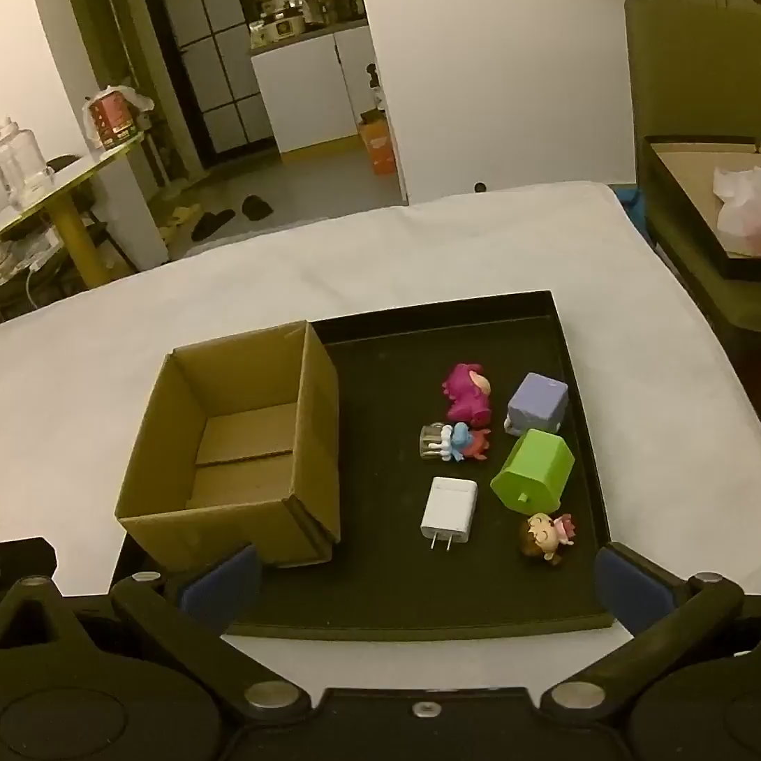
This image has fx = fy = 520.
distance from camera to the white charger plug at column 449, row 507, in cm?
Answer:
Around 37.8 centimeters.
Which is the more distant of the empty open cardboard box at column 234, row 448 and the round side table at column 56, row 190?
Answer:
The round side table is further.
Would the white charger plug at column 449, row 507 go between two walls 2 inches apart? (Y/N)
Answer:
Y.
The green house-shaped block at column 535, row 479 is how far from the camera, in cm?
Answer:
Estimated at 34.8 centimeters.
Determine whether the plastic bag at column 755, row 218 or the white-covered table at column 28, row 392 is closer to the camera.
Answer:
The plastic bag is in front.
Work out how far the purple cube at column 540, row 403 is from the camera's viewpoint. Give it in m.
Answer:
0.398 meters.
